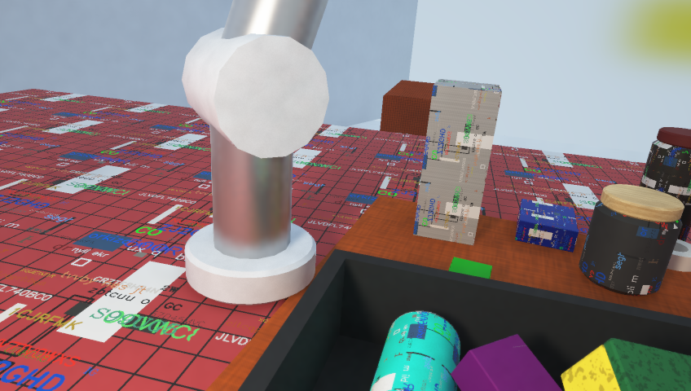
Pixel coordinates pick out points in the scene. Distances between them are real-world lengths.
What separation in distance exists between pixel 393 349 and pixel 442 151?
11.65 inches

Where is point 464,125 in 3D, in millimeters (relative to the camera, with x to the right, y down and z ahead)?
(134, -80, 533)

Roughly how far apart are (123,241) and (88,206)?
0.406 ft

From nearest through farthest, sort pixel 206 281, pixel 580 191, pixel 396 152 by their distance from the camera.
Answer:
pixel 206 281, pixel 580 191, pixel 396 152

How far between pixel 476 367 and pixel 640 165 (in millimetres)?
937

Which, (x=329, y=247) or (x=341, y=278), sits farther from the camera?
(x=329, y=247)

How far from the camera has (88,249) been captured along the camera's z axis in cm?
50.8

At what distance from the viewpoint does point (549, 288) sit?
49.4 centimetres

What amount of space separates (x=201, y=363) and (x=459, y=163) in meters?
0.35

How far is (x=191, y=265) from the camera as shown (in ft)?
1.42

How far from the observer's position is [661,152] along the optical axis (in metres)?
0.59

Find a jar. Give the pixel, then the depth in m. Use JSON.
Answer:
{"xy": [631, 239], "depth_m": 0.470}

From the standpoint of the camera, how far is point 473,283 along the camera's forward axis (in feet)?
1.13

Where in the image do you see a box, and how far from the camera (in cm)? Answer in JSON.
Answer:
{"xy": [456, 160], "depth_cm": 54.8}

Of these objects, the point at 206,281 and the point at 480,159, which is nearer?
the point at 206,281

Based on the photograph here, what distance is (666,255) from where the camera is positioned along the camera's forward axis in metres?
0.47

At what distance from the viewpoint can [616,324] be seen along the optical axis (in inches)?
12.83

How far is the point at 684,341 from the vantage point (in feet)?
1.04

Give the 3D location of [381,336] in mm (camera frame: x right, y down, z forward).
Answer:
(29, 115, 382)
